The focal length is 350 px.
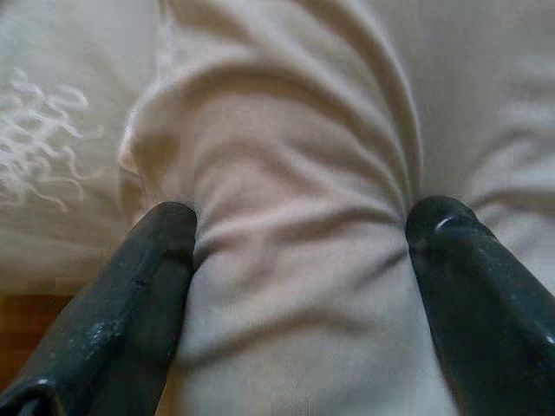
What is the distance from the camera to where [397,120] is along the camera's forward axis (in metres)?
0.084

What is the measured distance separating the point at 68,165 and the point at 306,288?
0.110 m

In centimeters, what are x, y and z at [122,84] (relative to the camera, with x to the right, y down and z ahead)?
(-6.1, -4.8, 13.4)

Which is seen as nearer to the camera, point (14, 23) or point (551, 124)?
point (551, 124)

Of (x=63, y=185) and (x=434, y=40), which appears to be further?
(x=63, y=185)

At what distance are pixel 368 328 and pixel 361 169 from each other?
0.036m

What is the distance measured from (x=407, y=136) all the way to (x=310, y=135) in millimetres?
26

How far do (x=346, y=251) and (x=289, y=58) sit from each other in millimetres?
44

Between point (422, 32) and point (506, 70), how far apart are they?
26mm

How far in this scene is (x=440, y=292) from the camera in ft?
0.253

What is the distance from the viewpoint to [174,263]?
7.5 cm

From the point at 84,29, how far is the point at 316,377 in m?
0.147

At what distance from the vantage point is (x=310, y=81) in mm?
77

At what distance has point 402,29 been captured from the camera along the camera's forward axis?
7.7 cm

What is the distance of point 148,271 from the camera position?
0.067 metres

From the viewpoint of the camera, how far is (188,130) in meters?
0.086

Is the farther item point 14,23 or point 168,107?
point 14,23

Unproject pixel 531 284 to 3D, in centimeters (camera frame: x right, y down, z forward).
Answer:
(4.5, 1.4, 6.2)

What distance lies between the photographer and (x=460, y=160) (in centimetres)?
9.3

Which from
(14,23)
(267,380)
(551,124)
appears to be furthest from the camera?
(14,23)

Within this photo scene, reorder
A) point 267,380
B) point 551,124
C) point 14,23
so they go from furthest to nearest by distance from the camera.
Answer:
point 14,23 → point 551,124 → point 267,380

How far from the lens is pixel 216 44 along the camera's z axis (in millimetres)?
78

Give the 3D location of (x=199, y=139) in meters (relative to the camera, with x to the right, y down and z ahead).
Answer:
(-0.019, -0.016, 0.084)
